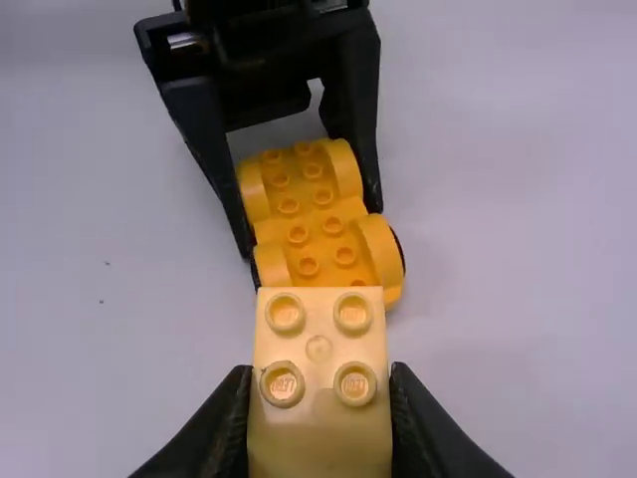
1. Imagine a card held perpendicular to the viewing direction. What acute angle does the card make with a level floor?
33°
